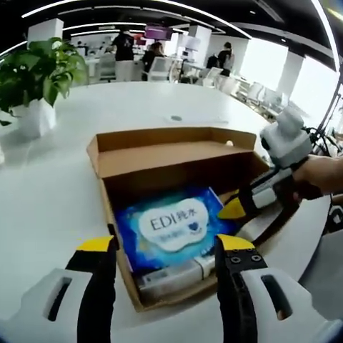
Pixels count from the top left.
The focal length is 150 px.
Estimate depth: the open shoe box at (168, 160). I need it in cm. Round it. 22 centimeters
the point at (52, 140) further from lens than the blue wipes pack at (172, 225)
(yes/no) yes
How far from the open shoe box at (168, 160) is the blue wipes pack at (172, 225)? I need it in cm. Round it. 9 centimeters
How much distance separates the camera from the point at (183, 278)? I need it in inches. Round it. 6 inches
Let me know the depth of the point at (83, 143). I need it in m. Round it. 0.34 meters
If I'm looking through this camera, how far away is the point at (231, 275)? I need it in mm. 61 millimeters
